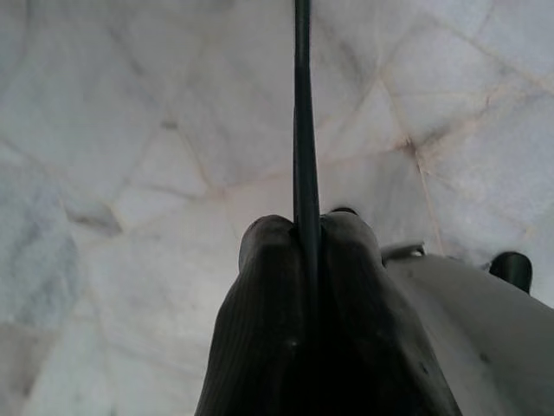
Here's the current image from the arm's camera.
How far away from the viewer does point [426, 135] sit? Reply in plain English.
About 0.630 m.
If I'm looking through this camera, how far away is point [208, 75]? Reply in plain English.
About 0.659 m.
Depth reading at point [438, 14]? Reply in plain English.
That's 0.626 m.
Can you tell how far point [254, 87] is from the camera? Reply in plain English.
The depth is 0.653 m.
Does point [177, 302] fall at a range of less than 2 m from the camera? True or false?
True.
Guess how far point [124, 259] is from the lens. Reply in plain English.
I'd estimate 0.685 m.
How far away from the viewer does point [390, 226] sit? Reply in plain English.
Approximately 0.636 m.
